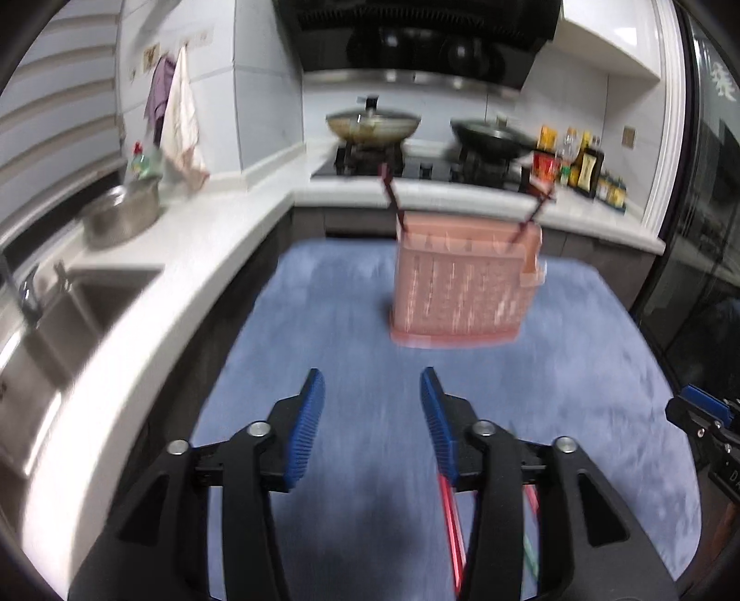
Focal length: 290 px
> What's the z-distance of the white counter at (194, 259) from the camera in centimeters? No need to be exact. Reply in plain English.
Close to 40 centimeters.
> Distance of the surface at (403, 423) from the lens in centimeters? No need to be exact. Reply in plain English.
The camera is 27 centimeters from the surface at (403, 423).
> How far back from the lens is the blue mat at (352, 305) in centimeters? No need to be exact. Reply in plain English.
Looks like 41 centimeters.
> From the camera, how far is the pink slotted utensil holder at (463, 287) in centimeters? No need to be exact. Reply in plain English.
The camera is 30 centimeters from the pink slotted utensil holder at (463, 287).
